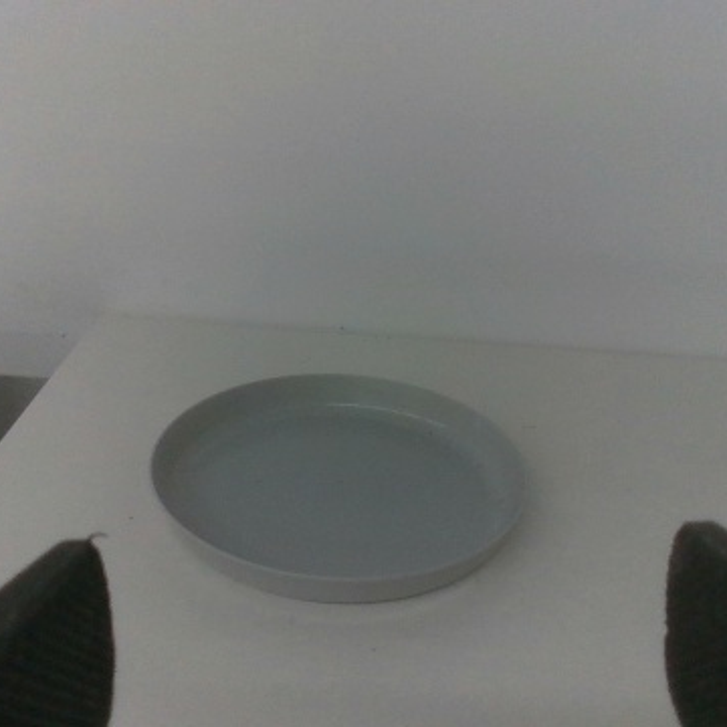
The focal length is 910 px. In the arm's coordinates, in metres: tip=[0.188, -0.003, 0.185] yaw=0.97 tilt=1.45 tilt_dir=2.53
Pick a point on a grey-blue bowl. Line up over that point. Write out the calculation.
Grey-blue bowl: pixel (334, 485)
Spot straight below the gripper: below the picture
Gap right in the picture ≈ 0.002 m
Gap up in the picture ≈ 0.290 m
Picture right, in the arm's axes = (cos(yaw), sin(yaw)) = (cos(0.97), sin(0.97)) = (0.565, 0.825)
Picture up, in the arm's axes = (-sin(yaw), cos(yaw)) = (-0.825, 0.565)
Move = gap right × picture right + gap up × picture up = 0.002 × (0.565, 0.825) + 0.290 × (-0.825, 0.565) = (-0.238, 0.165) m
Target = tip + move = (0.188, -0.003) + (-0.238, 0.165) = (-0.050, 0.162) m
Distance to move = √((-0.238)² + 0.165²) = 0.290 m
Already lined up (within 0.02 m)? 0.290 ≥ 0.02, so no
